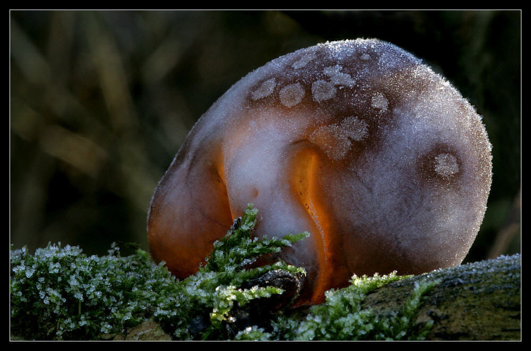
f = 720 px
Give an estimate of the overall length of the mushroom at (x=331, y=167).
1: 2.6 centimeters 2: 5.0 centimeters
2
